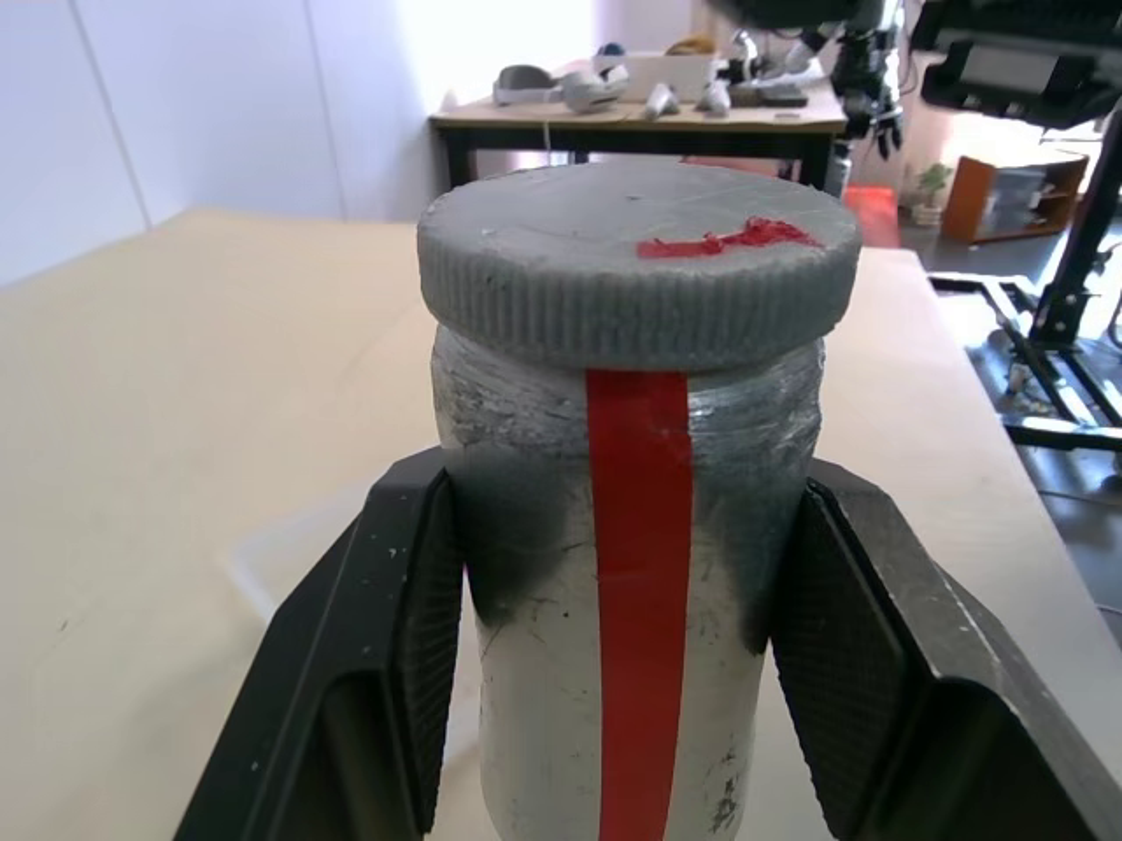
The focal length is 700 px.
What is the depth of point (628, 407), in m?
0.063
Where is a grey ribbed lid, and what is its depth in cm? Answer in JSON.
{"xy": [535, 272], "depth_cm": 6.0}
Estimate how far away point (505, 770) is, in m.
0.095
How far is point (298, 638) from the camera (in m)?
0.063
